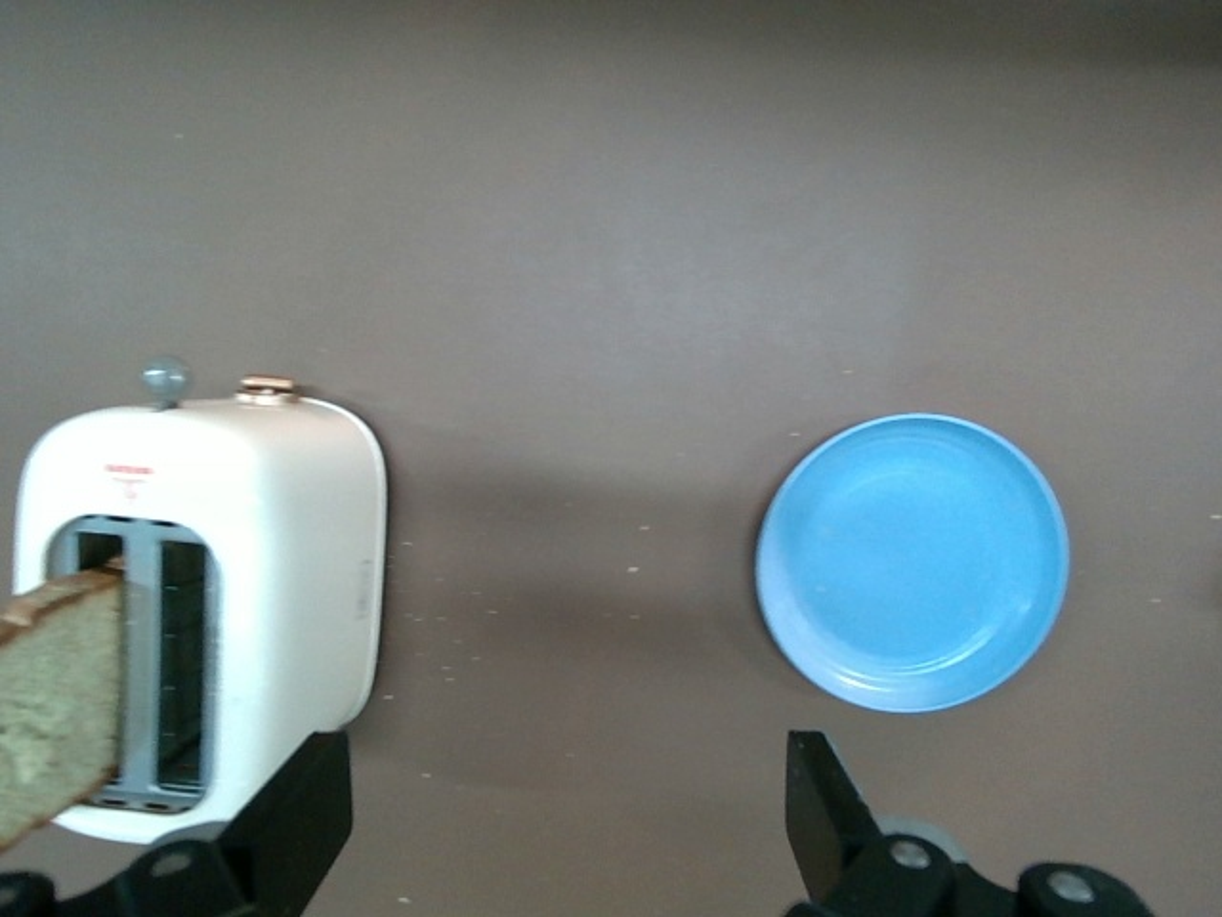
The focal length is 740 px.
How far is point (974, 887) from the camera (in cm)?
10.3
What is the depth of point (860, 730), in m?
0.516
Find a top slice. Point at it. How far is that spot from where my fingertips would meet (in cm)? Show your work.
Where the fingertips would meet: pixel (571, 746), depth: about 16.4 cm
Top slice: pixel (56, 709), depth: about 33.5 cm
Forward = object depth - fingertip depth = 33.5 - 16.4 = 17.1 cm
Right of the fingertips: about -24.6 cm
Down from the fingertips: about 4.9 cm
Total distance = sqrt(forward^2 + right^2 + down^2) = sqrt(17.1^2 + (-24.6)^2 + 4.9^2) = 30.4 cm
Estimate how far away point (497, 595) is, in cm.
51.7
